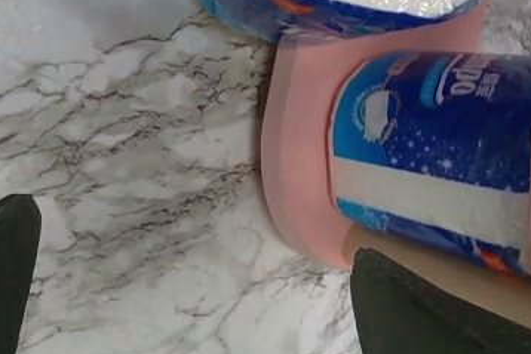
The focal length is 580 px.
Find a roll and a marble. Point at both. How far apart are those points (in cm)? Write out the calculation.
Roll: pixel (469, 156), depth: about 25.5 cm
Marble: pixel (31, 52), depth: about 24.3 cm
Difference across the image: about 19.4 cm
Depth difference = 25.5 - 24.3 = 1.2 cm
Straight-line distance = sqrt(difference across the image^2 + depth difference^2) = sqrt(19.4^2 + 1.2^2) = 19.4 cm
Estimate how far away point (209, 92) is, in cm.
30.7
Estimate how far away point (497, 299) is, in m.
0.28
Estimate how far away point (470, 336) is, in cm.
8.7
